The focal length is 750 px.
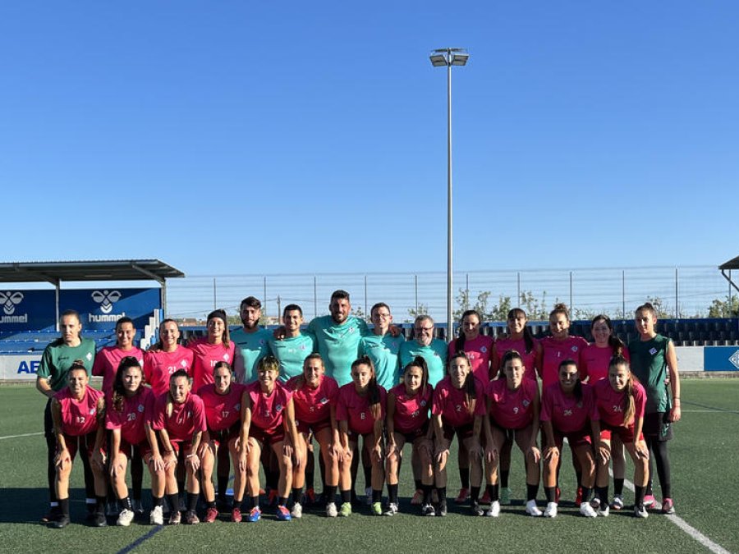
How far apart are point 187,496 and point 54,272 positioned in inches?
865

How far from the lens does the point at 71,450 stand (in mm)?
5806

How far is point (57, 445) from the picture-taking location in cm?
574

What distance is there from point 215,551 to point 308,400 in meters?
1.49

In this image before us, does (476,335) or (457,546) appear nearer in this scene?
(457,546)

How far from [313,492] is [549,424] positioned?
2.01 meters

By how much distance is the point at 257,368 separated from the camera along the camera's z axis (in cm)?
606

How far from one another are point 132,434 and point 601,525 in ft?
11.8

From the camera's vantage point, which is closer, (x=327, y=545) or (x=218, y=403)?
(x=327, y=545)

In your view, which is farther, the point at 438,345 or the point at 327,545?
the point at 438,345

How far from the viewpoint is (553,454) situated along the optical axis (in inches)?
230

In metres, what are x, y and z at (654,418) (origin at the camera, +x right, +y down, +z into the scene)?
(2.28, 1.13, 5.99)

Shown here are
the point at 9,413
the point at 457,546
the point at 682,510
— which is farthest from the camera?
the point at 9,413

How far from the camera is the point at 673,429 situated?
10.6 meters

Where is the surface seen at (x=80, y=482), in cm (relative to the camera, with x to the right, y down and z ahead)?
(-281, 200, 725)

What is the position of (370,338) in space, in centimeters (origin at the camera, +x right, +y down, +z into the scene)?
(1, 55, 666)

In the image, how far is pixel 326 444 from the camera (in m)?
6.01

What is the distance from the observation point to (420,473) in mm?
5966

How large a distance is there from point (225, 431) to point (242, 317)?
1.05 metres

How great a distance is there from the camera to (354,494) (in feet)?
20.2

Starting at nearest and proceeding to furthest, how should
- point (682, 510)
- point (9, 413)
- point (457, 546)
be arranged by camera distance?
1. point (457, 546)
2. point (682, 510)
3. point (9, 413)

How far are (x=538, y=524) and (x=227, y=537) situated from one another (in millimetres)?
2246

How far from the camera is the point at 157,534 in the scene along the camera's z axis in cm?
534
